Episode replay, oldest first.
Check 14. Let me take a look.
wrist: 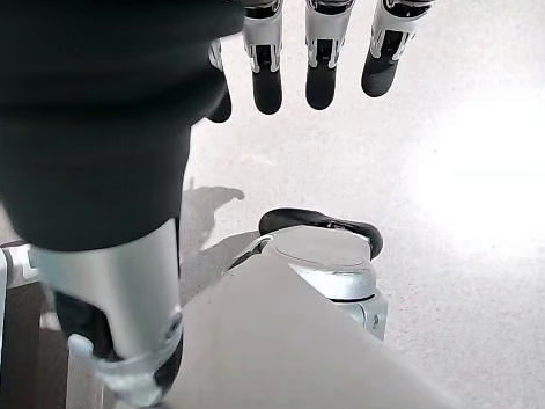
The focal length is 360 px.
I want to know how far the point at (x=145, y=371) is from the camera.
The point at (x=145, y=371) sits about 8.4 cm away.
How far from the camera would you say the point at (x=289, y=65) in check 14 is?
Roughly 68.8 cm.
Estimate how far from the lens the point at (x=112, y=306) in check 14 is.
7.0 cm, roughly.
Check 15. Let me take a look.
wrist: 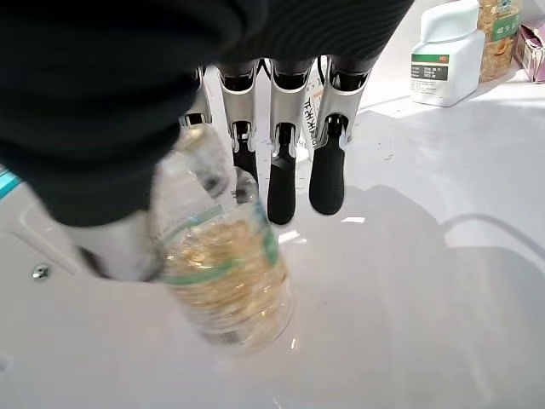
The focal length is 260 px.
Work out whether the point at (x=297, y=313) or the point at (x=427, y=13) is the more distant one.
The point at (x=427, y=13), by depth.
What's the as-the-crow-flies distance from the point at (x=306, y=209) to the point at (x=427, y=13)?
Around 18.1 cm, point to point.
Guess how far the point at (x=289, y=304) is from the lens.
The point at (x=289, y=304) sits about 12.8 cm away.
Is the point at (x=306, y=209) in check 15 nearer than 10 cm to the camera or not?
nope
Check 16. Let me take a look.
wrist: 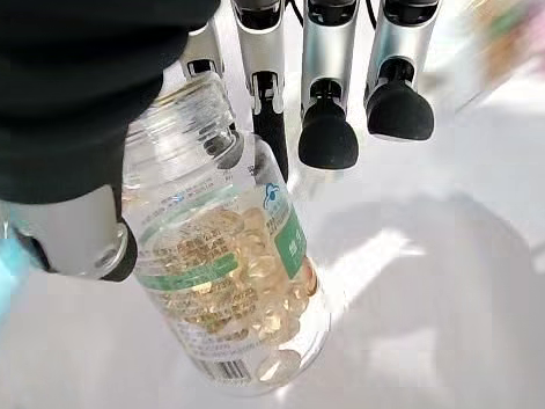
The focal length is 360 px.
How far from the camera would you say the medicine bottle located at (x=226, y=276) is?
8.8 cm or so.
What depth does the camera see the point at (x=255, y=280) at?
Estimated at 9.1 cm.
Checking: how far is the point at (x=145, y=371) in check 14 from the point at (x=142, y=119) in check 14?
Just about 5.9 cm.
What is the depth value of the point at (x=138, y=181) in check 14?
5.9 cm from the camera.
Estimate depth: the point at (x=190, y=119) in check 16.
8.0 cm from the camera.
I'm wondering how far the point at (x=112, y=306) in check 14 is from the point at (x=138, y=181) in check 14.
Around 2.6 cm.
